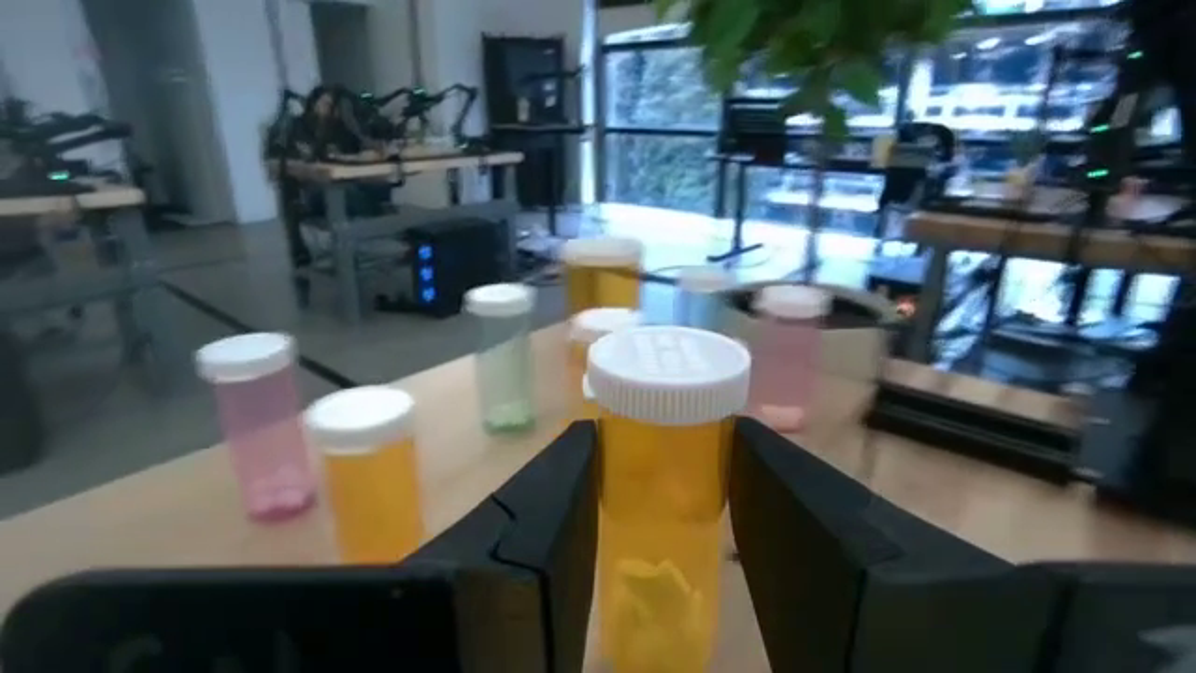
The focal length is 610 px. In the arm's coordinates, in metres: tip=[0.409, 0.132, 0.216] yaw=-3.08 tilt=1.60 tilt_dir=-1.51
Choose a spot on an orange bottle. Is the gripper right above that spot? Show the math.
Orange bottle: at (666, 475)
Where the gripper would land: (660, 447)
Gap right in the image ≈ 0.000 m
Gap up in the image ≈ -0.010 m
Image right, in the arm's axes = (cos(yaw), sin(yaw)) = (cos(-3.08), sin(-3.08)) = (-0.998, -0.062)
Image up, in the arm's axes = (-sin(yaw), cos(yaw)) = (0.062, -0.998)
Move = gap right × image right + gap up × image up = 0.000 × (-0.998, -0.062) + (-0.010) × (0.062, -0.998) = (-0.001, 0.010) m
Target = tip + move = (0.409, 0.132) + (-0.001, 0.010) = (0.408, 0.142) m
Distance to move = √((-0.001)² + 0.010²) = 0.010 m
Lined up (within 0.02 m)? 0.010 < 0.02, so yes
